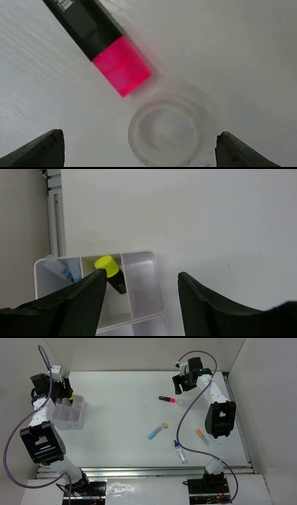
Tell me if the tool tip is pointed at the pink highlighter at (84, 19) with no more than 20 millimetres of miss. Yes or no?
no
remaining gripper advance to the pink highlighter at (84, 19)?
91 millimetres
